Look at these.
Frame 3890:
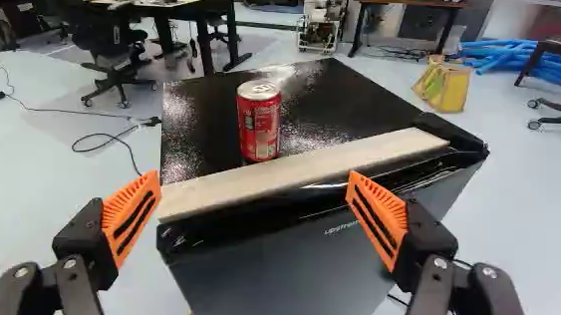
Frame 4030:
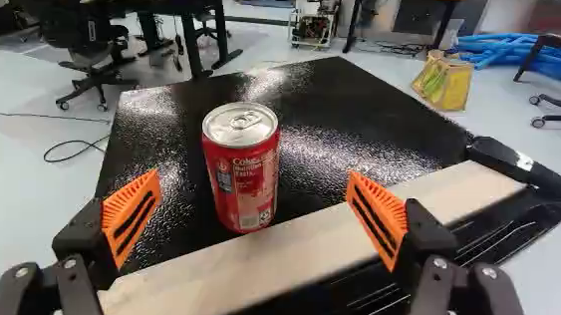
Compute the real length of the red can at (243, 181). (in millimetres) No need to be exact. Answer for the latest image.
115 mm

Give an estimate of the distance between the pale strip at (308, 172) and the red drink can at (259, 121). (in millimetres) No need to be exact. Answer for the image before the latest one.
99 mm

